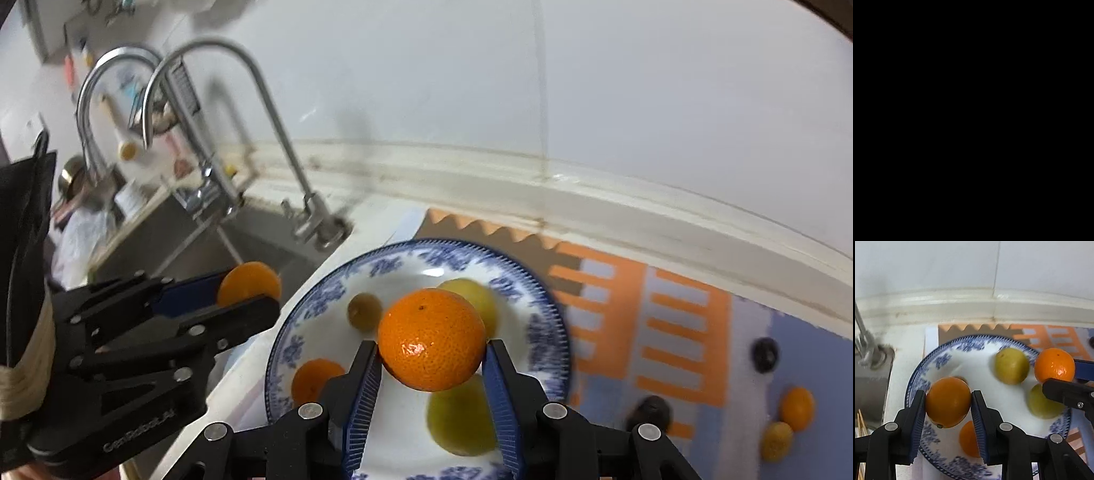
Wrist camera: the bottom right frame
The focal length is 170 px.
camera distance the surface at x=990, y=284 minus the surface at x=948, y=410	187 millimetres.
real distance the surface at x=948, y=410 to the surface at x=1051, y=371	92 millimetres.
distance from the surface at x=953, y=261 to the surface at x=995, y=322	137 millimetres.
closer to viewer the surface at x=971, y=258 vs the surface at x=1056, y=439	The surface at x=1056, y=439.
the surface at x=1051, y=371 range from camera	137 millimetres.
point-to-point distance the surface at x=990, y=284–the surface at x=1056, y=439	282 millimetres.
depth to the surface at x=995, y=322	320 millimetres.
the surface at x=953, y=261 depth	246 millimetres.
